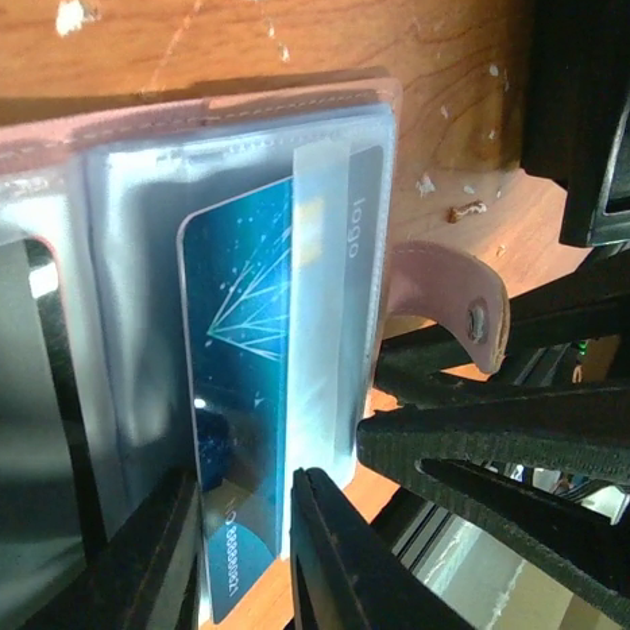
(1) Vertical offset of the blue credit card w.r.t. gripper axis, end-effector frame.
Solution: The blue credit card is 0.048m up.
(2) From the camera, how far is the blue credit card?
Solution: Somewhere near 0.074m.
(3) Sideways, where's the blue credit card compared to the fingertips?
Solution: About 0.002m to the left.
